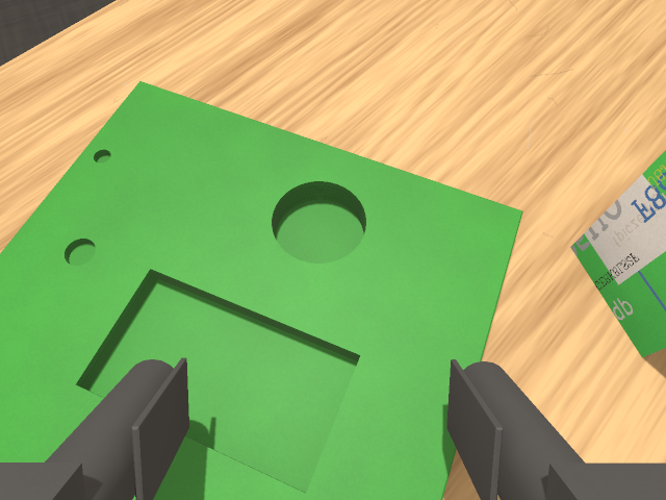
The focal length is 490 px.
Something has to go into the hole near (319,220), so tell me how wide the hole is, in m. 0.032
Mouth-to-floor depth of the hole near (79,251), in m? 0.003
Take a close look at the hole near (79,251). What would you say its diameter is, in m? 0.010
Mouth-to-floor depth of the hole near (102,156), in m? 0.003
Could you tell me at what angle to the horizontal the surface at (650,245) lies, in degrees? 90
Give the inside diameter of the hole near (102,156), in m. 0.006
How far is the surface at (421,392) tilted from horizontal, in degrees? 0
